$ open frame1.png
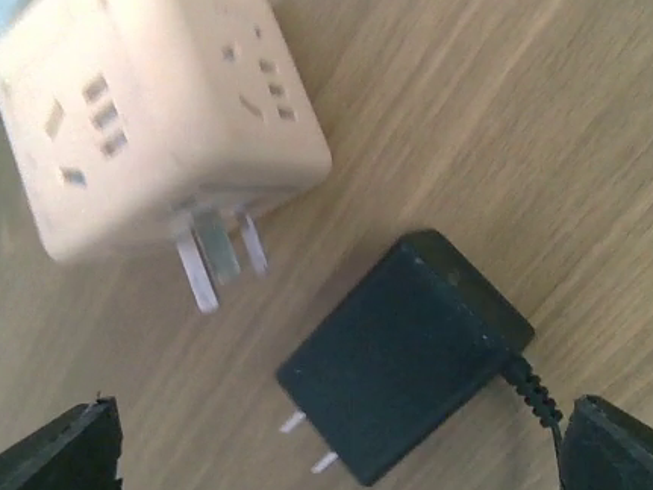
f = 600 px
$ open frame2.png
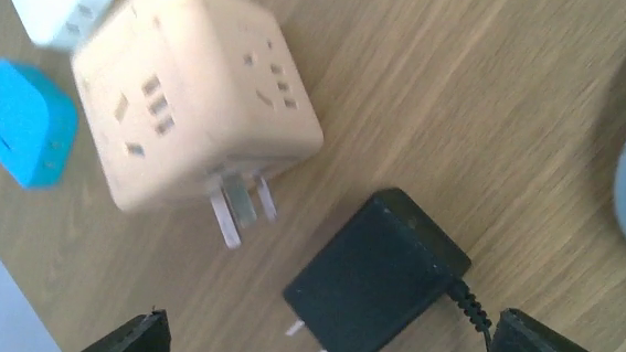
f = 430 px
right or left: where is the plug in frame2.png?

left

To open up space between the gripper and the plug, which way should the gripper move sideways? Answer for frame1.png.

right

